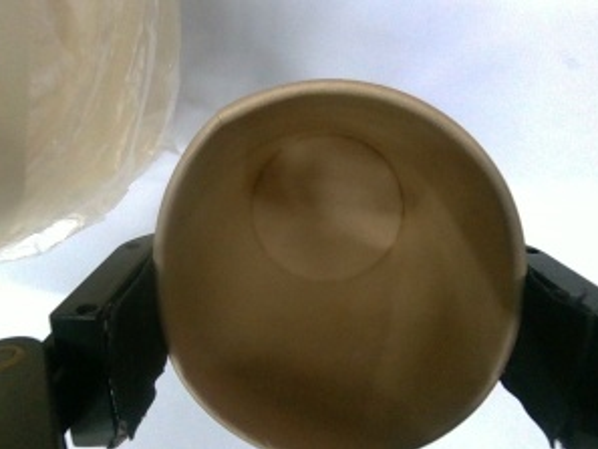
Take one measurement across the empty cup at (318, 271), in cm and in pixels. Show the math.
Actual size ~ 6.7 cm
Edge pixels: (158, 271), (524, 271)
Size in the image = 524 - 158 = 366 px
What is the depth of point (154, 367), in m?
0.085
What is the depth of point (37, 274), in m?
0.244
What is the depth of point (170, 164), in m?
0.229
